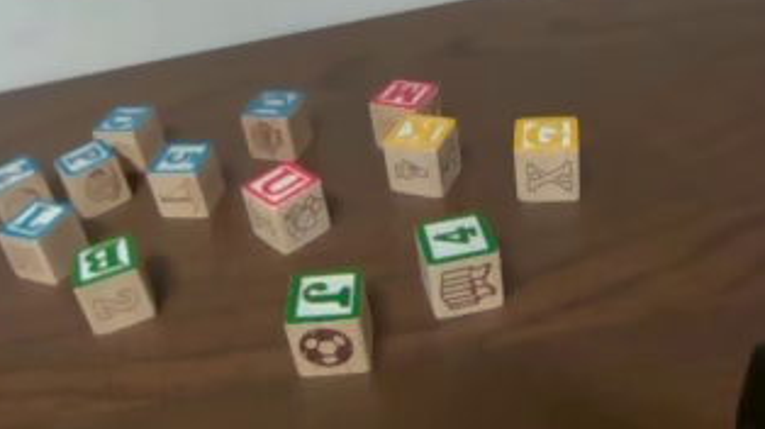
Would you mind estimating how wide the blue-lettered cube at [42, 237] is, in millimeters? 39 mm
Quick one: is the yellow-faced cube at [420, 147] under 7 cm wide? Yep
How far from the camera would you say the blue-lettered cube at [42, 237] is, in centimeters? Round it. Its depth is about 39 cm.
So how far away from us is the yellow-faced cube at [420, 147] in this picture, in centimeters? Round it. 40 cm or so.
